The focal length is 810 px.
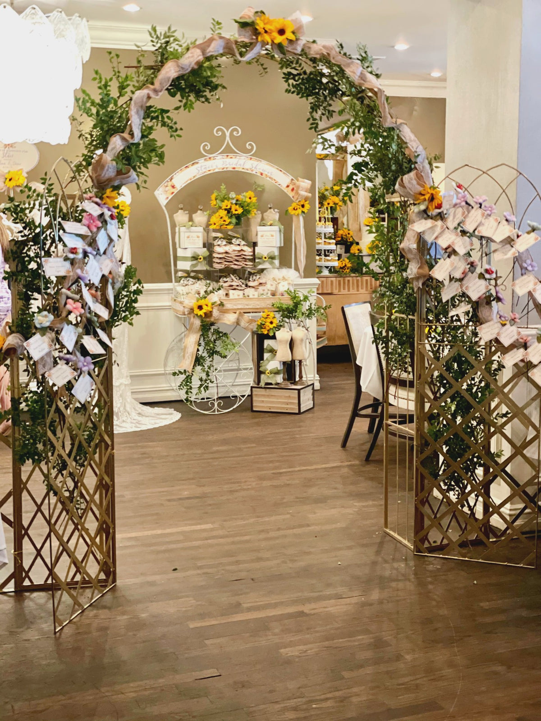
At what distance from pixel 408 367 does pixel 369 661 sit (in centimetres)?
141

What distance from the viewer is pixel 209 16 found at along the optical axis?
5988 millimetres

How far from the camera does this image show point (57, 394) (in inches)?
113

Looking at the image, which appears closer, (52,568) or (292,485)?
(52,568)

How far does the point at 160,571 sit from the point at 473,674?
1.37 meters

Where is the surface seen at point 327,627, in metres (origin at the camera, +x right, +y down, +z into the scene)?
(0.20, 0.93, 2.82)

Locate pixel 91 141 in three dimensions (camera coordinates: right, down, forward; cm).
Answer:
(-64, -79, 290)

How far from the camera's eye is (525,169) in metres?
3.65

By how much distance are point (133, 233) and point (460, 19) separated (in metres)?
3.38

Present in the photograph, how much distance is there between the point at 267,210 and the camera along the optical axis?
22.7 feet

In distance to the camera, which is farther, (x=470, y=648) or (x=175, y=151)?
(x=175, y=151)

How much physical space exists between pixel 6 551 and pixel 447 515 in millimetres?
1974

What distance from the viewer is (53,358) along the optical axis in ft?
9.27

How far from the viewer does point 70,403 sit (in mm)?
2906

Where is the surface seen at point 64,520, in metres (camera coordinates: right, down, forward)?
(-0.77, 0.60, 3.03)

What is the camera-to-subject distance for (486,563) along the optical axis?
3.38 meters

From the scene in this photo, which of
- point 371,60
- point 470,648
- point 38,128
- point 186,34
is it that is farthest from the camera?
point 186,34

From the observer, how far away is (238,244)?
6.41 meters

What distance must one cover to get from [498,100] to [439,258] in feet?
3.04

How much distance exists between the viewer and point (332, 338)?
881cm

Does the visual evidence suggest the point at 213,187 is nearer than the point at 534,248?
No

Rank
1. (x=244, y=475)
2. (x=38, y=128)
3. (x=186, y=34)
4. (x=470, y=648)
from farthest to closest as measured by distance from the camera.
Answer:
(x=186, y=34) → (x=244, y=475) → (x=38, y=128) → (x=470, y=648)

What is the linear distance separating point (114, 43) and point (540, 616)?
5.35 m
